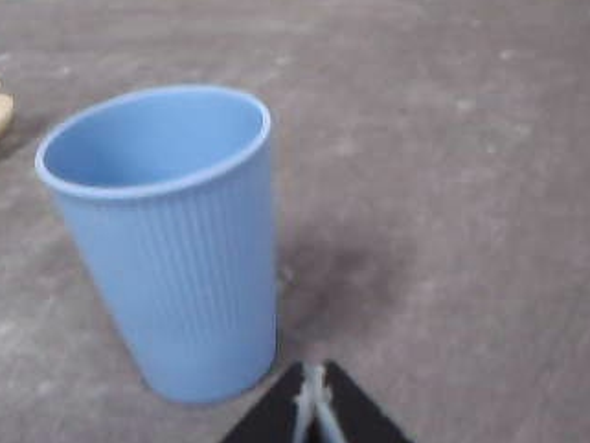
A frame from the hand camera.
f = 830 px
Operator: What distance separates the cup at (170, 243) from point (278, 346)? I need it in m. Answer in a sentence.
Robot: Taking depth into account, the cup at (170, 243) and point (278, 346) are 0.101m apart.
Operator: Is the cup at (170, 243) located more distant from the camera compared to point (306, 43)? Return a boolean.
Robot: false
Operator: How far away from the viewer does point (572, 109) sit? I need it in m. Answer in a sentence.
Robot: The camera is separated from point (572, 109) by 0.490m.
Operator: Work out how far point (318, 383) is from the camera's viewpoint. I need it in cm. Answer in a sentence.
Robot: Point (318, 383) has a depth from the camera of 11.2cm.
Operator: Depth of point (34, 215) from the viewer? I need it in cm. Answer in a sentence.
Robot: The camera is separated from point (34, 215) by 47.1cm.
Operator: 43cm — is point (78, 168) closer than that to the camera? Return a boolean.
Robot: true
